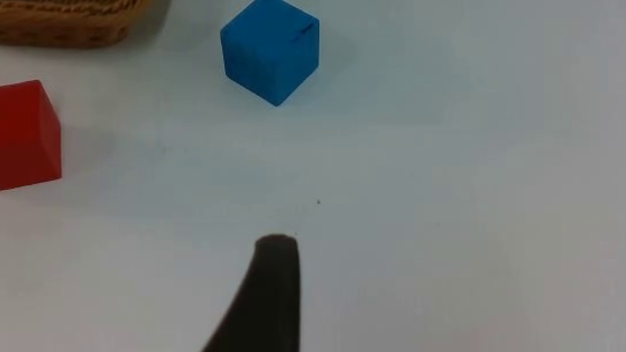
The blue cube @ column 270, row 42: how wide?
Answer:
Maybe 0.071 meters.
Compute the depth of the blue cube @ column 270, row 42 in camera coordinates.
Answer:
I'd estimate 0.468 meters.
how far away is the red cube @ column 9, row 144 from the camera in this shot
Answer:
About 0.424 meters from the camera.
Next, the distance between the red cube @ column 9, row 144 and the blue cube @ column 270, row 42.
Answer:
It comes to 0.174 meters.
